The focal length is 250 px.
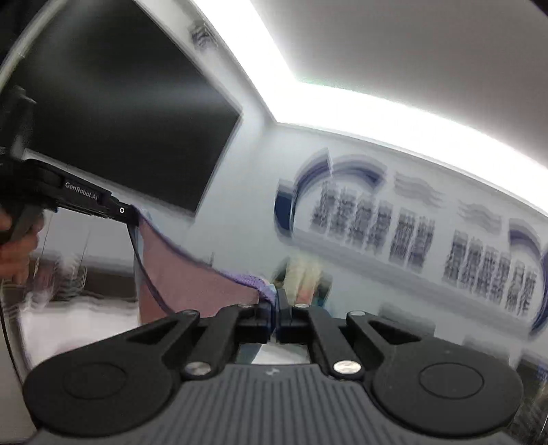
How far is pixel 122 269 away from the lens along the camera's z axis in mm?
826

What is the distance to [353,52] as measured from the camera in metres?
1.986

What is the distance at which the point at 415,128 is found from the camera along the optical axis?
2413 millimetres

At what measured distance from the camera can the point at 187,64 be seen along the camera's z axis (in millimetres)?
1983

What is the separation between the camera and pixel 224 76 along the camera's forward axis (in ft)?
8.036

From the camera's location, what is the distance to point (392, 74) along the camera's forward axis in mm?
1986

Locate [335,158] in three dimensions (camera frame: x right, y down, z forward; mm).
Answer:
(757, -904, 2995)

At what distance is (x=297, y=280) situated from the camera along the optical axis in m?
2.057

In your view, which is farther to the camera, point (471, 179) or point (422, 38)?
point (471, 179)

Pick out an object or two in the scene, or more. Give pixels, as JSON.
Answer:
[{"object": "pinkish-purple garment", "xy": [191, 283]}]

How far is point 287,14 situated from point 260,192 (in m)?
2.184

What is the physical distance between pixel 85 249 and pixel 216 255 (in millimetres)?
1766

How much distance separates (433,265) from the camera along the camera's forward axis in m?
2.377

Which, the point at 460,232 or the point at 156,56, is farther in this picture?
the point at 460,232

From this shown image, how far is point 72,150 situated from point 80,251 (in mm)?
834

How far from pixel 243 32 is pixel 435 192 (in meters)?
2.798

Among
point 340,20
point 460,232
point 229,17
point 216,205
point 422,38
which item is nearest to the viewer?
point 422,38

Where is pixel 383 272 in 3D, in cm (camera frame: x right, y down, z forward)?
(119.3, 44.6, 256.7)
